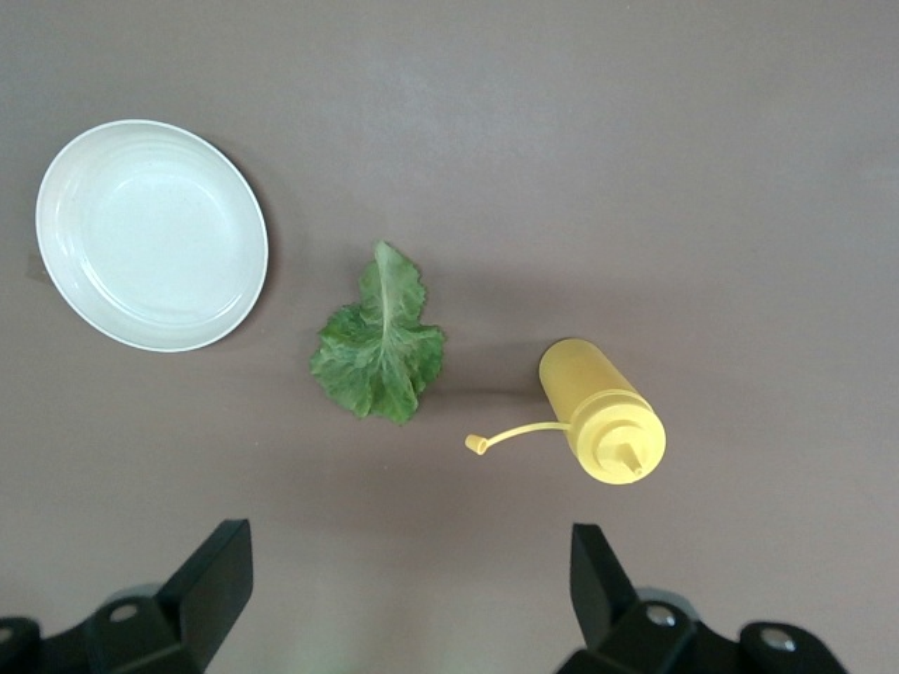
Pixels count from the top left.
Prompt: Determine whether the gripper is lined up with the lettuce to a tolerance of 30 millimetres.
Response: No

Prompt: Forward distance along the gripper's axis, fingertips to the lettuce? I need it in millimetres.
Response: 342 millimetres

